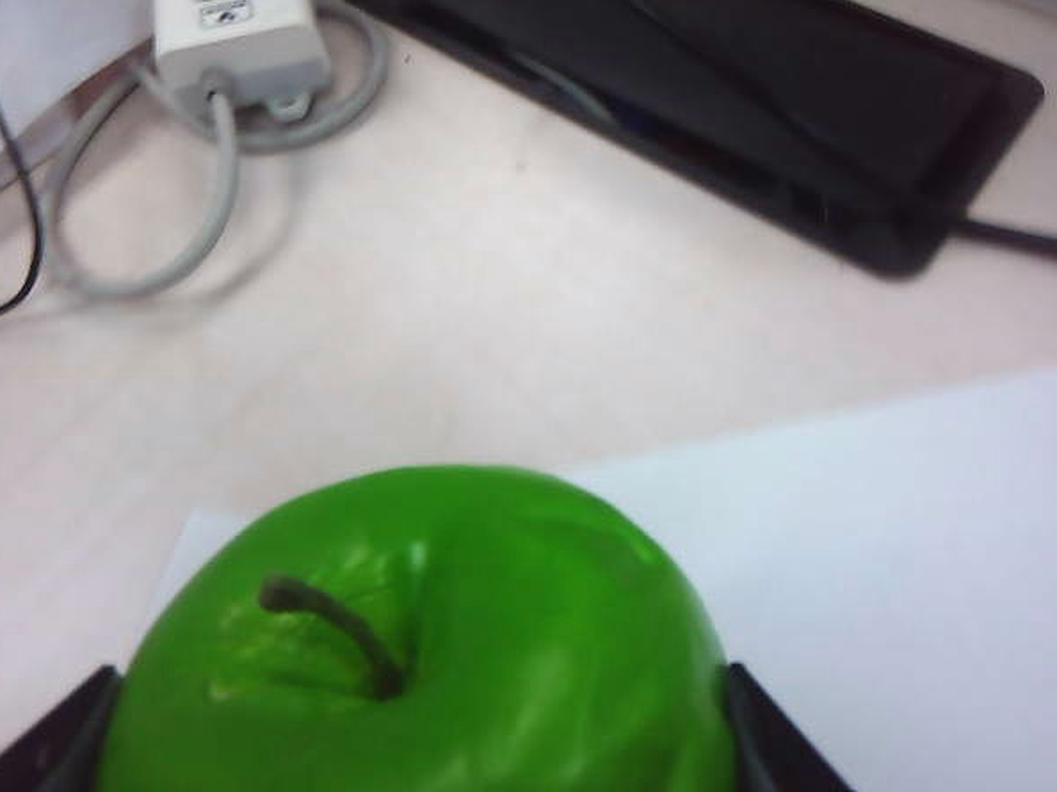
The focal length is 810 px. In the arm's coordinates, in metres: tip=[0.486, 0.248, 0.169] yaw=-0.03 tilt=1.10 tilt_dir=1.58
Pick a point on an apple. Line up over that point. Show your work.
Apple: pixel (413, 645)
Going straight down, the gripper lands at: (422, 677)
Error right in the picture: about 0.000 m
Error up in the picture: about 0.002 m
Picture right, in the arm's axes = (cos(yaw), sin(yaw)) = (cos(-0.03), sin(-0.03)) = (1.000, -0.030)
Picture up, in the arm's axes = (-sin(yaw), cos(yaw)) = (0.030, 1.000)
Move = error right * picture right + error up * picture up = 0.000 * (1.000, -0.030) + 0.002 * (0.030, 1.000) = (0.000, 0.002) m
New position = tip + move = (0.486, 0.248) + (0.000, 0.002) = (0.486, 0.250) m
Distance to move = sqrt(0.000^2 + 0.002^2) = 0.002 m
Lined up before the move (within 0.02 m)? 0.002 < 0.02, so yes
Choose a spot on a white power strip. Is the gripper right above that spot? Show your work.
White power strip: pixel (235, 6)
Going straight down, the gripper lands at: (422, 677)
Error right in the picture: about -0.096 m
Error up in the picture: about 0.235 m
Picture right, in the arm's axes = (cos(yaw), sin(yaw)) = (cos(-0.03), sin(-0.03)) = (1.000, -0.030)
Picture up, in the arm's axes = (-sin(yaw), cos(yaw)) = (0.030, 1.000)
Move = error right * picture right + error up * picture up = -0.096 * (1.000, -0.030) + 0.235 * (0.030, 1.000) = (-0.089, 0.238) m
New position = tip + move = (0.486, 0.248) + (-0.089, 0.238) = (0.397, 0.486) m
Distance to move = sqrt((-0.089)^2 + 0.238^2) = 0.254 m
Lined up (within 0.02 m)? 0.254 >= 0.02, so no
